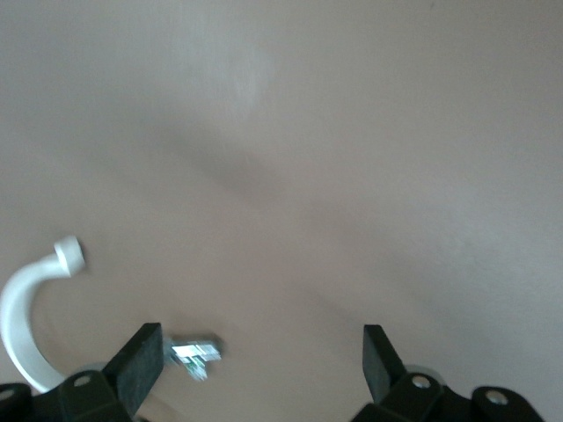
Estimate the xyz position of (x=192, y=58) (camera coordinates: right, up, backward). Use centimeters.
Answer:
(-8.4, 14.3, -31.0)

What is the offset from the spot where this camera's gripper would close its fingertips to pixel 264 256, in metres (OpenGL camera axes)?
(-0.009, 0.021, -0.172)

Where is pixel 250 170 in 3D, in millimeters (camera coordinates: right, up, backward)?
(-32, 42, -322)

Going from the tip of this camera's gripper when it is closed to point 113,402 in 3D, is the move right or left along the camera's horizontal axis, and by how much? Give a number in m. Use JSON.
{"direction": "left", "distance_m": 0.036}

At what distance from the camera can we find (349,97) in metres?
0.30

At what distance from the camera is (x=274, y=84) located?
0.31m

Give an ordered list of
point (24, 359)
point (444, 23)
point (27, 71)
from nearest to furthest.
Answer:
point (444, 23) < point (27, 71) < point (24, 359)

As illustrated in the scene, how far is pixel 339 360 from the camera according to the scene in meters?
0.35

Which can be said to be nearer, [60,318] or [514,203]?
[514,203]

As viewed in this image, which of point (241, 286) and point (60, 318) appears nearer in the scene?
point (241, 286)

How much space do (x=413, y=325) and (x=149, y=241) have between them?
0.28 m

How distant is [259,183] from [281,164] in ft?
0.09

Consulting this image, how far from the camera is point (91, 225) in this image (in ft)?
1.16

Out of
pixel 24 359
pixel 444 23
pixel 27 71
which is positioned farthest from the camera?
pixel 24 359

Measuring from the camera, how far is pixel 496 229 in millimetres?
305

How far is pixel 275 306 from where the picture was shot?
344mm

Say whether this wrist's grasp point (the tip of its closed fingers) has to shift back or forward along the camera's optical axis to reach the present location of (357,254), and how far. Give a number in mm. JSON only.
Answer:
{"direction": "forward", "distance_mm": 160}

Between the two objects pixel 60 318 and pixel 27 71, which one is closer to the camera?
pixel 27 71

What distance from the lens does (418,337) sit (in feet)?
1.09

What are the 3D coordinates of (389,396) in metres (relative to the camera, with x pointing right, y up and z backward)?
(0.031, -0.053, -0.100)

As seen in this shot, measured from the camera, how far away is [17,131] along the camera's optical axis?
34.4 centimetres

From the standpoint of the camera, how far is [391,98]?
0.30 meters

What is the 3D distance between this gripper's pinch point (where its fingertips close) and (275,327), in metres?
0.19

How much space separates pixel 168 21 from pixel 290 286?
272 millimetres

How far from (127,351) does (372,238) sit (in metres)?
0.24

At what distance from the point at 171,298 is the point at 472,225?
0.30m

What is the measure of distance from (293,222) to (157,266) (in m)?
0.15
